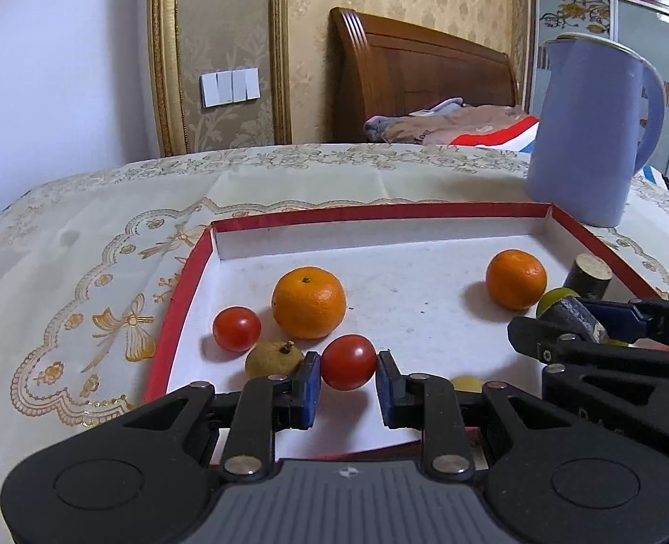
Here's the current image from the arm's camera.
Quick sanity check: the red-edged tray @ (176, 301) more than 30 cm out from the camera? Write 1 for yes and 0 for no.
0
How much farther from the camera is the spot at pixel (448, 53) than the tomato @ (349, 362)?
around 128 cm
From where the camera sits, does the spot at pixel (166, 244) lie nearer than the spot at pixel (313, 437)? Write 1 for yes and 0 for no.
0
